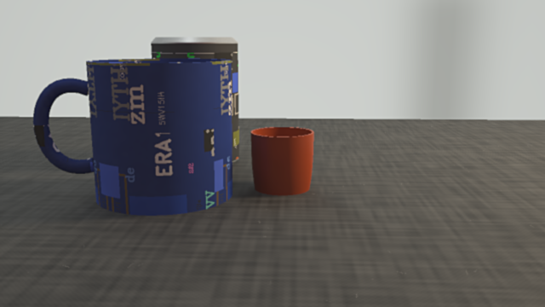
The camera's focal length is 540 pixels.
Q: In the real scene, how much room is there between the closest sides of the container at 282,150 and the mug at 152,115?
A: Approximately 1.4 centimeters
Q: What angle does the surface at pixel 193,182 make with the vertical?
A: Approximately 0°
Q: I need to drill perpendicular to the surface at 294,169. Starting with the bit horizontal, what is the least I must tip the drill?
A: Approximately 3°
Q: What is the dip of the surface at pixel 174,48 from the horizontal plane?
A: Approximately 90°
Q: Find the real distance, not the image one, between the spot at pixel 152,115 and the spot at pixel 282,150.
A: Approximately 9.4 centimeters
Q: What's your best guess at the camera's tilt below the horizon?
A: Approximately 12°
